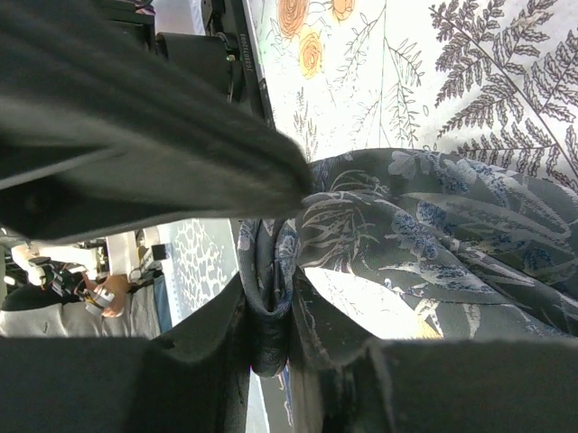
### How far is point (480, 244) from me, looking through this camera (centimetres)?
14.8 centimetres

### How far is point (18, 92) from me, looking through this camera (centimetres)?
6.1 centimetres

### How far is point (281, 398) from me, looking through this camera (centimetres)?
33.5 centimetres

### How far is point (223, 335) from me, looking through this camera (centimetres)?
7.6 centimetres

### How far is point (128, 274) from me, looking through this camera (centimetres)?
96.9 centimetres

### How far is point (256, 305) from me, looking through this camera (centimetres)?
11.0 centimetres

